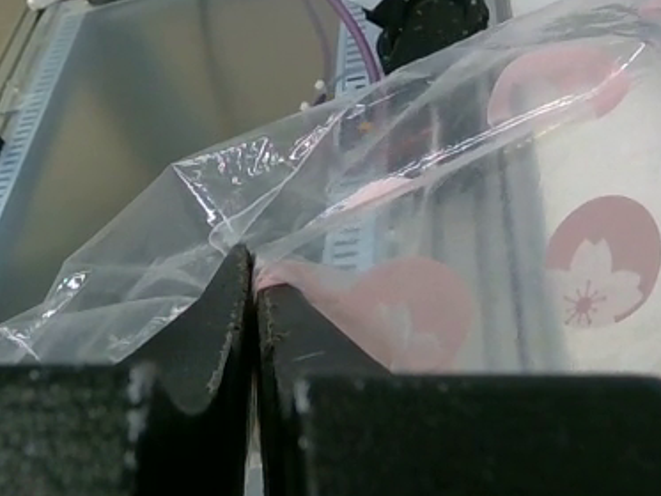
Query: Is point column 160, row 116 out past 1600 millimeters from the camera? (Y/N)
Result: N
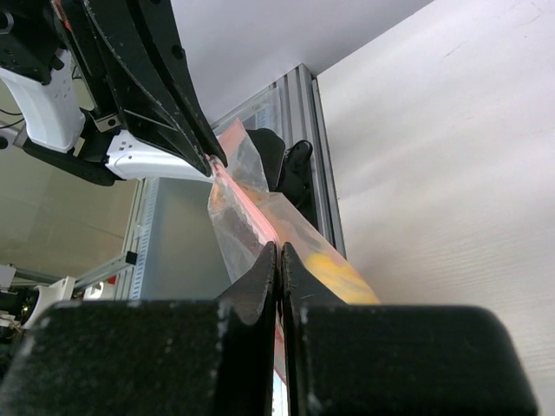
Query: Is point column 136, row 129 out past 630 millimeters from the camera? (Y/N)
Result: N
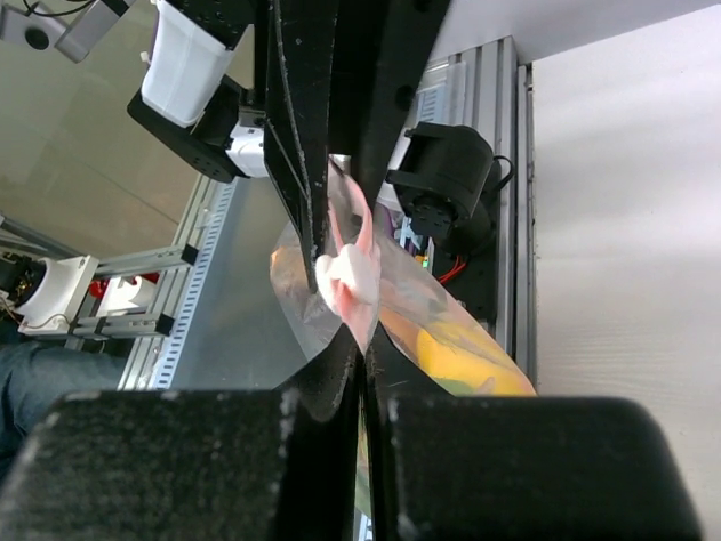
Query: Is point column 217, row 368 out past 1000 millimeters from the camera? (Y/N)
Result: N
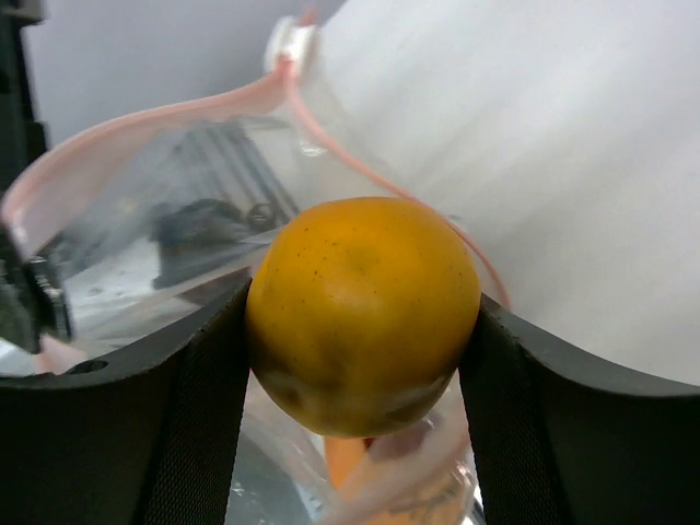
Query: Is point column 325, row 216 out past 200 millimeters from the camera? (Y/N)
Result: N
